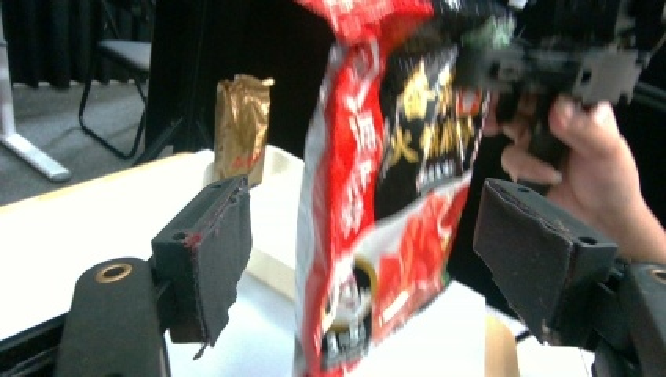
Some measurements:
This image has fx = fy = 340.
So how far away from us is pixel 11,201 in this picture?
116.3 cm.
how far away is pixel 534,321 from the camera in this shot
7.6 cm.
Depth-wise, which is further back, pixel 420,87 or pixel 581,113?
Pixel 581,113.
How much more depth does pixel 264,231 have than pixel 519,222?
34.0 cm.
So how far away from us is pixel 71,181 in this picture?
133.7 cm.
